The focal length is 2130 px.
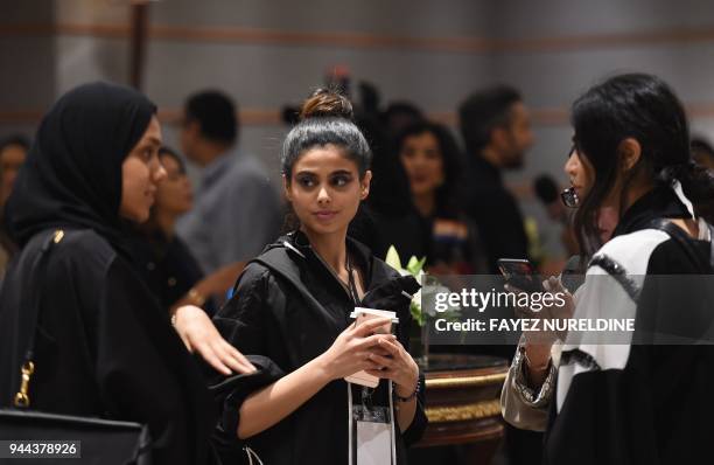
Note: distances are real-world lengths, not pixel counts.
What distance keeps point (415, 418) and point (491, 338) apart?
477mm

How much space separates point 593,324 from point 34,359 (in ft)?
3.83

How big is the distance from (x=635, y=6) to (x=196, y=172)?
3.48 metres

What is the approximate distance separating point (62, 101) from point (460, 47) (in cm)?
993

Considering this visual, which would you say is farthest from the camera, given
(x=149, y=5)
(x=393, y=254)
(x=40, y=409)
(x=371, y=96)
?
(x=149, y=5)

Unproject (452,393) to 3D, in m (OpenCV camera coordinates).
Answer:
(0.26, 0.43, 5.75)

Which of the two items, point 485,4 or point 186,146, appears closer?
point 186,146

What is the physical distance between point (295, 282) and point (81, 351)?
680mm

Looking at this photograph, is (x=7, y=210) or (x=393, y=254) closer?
(x=7, y=210)

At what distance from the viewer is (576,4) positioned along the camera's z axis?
1473cm

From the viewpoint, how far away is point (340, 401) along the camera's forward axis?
15.9 feet

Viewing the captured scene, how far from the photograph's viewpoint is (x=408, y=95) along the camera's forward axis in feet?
46.6

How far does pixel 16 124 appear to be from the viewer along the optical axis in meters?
12.2

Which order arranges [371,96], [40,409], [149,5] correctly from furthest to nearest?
1. [149,5]
2. [371,96]
3. [40,409]

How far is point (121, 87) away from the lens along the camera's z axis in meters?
4.95

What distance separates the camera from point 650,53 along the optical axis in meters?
14.4

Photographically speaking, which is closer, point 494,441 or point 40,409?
point 40,409

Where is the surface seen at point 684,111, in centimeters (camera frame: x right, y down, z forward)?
(74, -27, 481)

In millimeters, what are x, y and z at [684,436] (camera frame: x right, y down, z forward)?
(673, 419, 4386)

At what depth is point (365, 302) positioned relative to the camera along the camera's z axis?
4.92 metres

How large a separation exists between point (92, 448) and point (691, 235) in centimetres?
137

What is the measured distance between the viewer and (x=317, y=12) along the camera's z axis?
13635mm

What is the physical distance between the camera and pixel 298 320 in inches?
190
